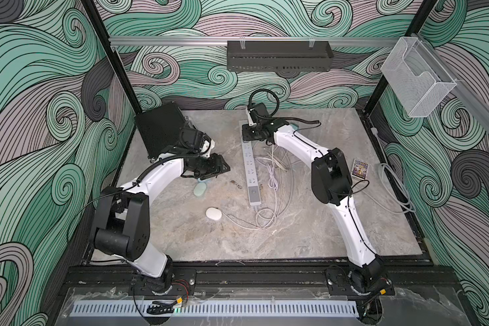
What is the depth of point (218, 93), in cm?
118.7
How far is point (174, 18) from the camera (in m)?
0.920
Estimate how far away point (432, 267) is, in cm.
81.1
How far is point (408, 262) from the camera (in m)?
0.816
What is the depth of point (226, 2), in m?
0.876
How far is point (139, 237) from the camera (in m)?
0.454
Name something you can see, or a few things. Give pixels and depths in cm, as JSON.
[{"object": "white power strip", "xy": [254, 187], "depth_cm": 93.4}, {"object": "white earbud case", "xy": [213, 213], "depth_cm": 87.6}, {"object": "white slotted cable duct", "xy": [80, 309], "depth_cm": 70.7}, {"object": "grey cable right edge", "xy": [395, 194], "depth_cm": 96.2}, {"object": "black base rail", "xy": [377, 281], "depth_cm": 68.5}, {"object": "lavender coiled cable", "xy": [273, 182], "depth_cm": 95.2}]
